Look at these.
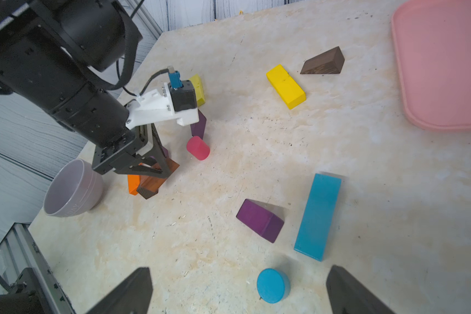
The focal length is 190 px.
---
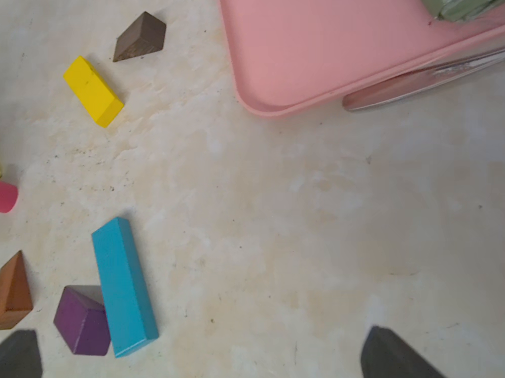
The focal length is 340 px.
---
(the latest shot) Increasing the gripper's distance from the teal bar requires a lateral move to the right.
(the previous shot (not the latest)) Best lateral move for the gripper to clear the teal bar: left.
